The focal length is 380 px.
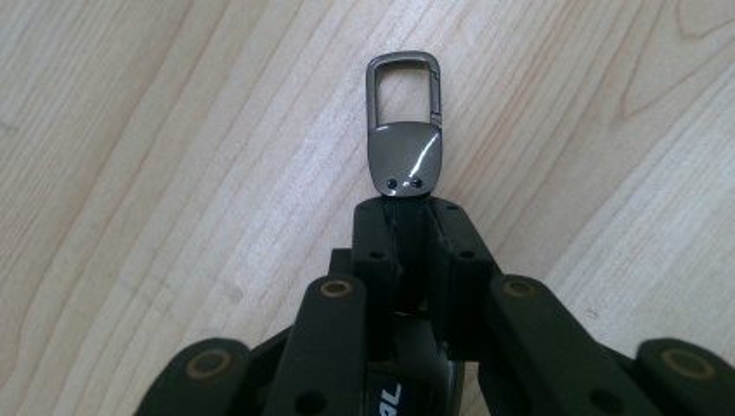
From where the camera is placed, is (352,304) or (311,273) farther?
(311,273)

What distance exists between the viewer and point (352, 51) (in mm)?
116

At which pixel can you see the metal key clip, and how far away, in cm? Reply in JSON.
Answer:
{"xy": [404, 137], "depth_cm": 9.1}

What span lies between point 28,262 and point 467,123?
0.511 ft

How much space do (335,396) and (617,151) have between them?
0.110m

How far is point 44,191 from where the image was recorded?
0.417 ft

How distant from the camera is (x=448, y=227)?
0.280 ft

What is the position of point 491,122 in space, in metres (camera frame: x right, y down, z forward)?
(0.038, -0.026, 0.115)

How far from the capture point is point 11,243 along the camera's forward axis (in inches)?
5.10

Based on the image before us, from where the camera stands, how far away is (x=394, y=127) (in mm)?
91

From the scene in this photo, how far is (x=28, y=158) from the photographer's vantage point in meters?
0.126

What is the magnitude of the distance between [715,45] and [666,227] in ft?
0.177

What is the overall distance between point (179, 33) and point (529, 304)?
0.413 ft

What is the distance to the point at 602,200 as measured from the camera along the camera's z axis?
0.376ft

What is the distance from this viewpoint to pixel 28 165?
12.6cm

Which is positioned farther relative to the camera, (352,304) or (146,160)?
(146,160)

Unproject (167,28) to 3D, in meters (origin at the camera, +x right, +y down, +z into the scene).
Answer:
(-0.064, -0.057, 0.119)
